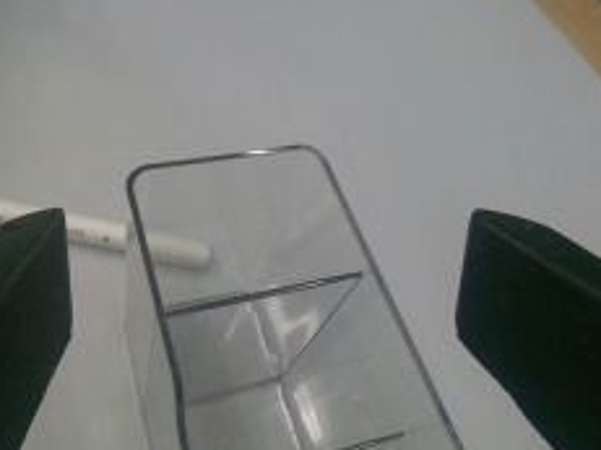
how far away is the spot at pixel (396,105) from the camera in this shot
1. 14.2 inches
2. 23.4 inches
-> 1. 14.2 inches
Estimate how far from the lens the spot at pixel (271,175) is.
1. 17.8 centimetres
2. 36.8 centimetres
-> 1. 17.8 centimetres
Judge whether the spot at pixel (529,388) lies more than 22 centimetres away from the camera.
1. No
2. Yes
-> 1. No
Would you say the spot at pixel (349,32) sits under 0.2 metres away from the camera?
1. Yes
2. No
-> 2. No
